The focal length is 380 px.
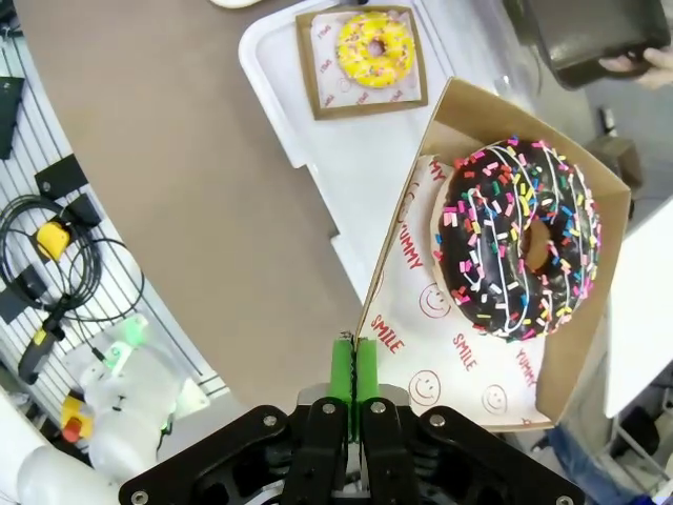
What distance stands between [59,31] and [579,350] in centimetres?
63.3

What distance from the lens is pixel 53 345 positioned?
579 mm

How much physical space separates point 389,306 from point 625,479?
13.445 feet

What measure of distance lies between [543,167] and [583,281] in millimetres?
61

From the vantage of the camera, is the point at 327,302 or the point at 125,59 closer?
the point at 125,59

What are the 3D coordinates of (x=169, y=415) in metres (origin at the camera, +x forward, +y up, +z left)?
(0.627, -0.287, 0.313)

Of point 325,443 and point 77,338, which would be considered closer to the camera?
point 325,443

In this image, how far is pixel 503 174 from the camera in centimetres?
15.8

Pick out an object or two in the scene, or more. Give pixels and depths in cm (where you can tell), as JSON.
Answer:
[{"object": "sprinkled chocolate donut", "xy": [521, 237], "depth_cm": 16.0}, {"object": "shallow cardboard tray", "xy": [463, 110]}]

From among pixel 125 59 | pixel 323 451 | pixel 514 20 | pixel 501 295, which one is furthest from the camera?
pixel 514 20

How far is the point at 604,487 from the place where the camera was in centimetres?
146.9

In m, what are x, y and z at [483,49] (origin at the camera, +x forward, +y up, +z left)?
(0.437, 0.287, -0.198)

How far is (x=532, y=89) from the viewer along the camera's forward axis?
0.467 m

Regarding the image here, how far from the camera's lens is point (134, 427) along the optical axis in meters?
0.482

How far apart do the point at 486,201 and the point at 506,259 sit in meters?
0.027

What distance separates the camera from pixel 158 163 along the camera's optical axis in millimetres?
424

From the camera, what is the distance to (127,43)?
1.191 feet

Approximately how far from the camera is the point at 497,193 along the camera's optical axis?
156 mm
